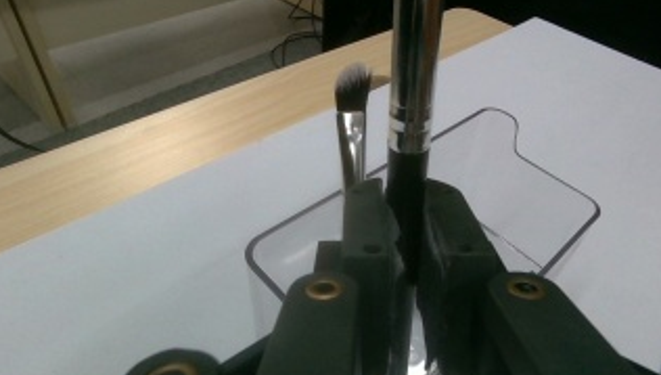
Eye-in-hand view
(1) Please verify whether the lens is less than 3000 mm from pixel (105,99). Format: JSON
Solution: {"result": true}
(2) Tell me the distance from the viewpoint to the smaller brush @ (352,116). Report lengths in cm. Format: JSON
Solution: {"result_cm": 12.3}
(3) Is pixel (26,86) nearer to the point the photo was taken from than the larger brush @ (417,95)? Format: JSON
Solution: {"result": false}
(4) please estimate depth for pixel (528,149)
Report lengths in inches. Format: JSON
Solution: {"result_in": 13.3}
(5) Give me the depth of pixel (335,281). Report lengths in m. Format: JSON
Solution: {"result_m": 0.072}
